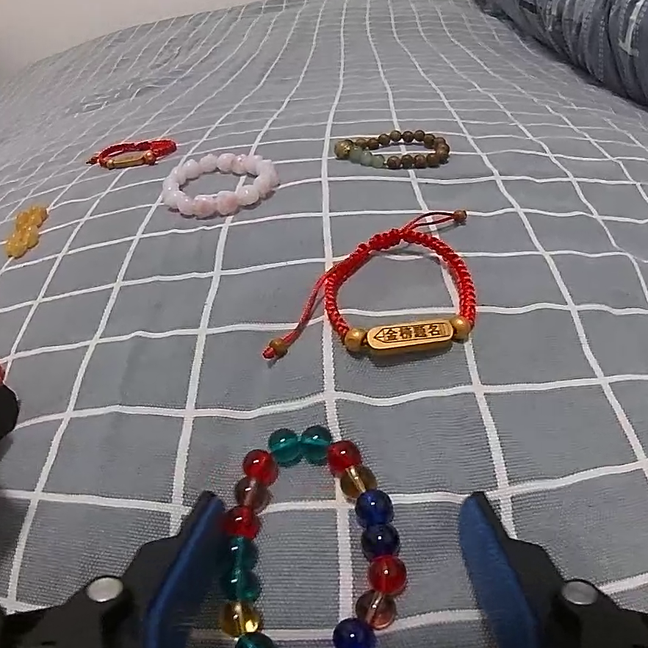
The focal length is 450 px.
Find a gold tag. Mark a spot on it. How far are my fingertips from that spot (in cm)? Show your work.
Where the fingertips would meet: pixel (351, 512), depth ≈ 12.9 cm
Gold tag: pixel (407, 336), depth ≈ 14.9 cm
Ahead = object depth − fingertip depth = 14.9 − 12.9 = 2.0 cm
Right of the fingertips ≈ 1.9 cm
Down from the fingertips ≈ -5.4 cm
Straight-line distance = √(ahead² + right² + down²) = √(2.0² + 1.9² + (-5.4)²) = 6.1 cm
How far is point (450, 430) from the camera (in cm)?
13.4
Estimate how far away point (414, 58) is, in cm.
51.4
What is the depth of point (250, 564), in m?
0.11
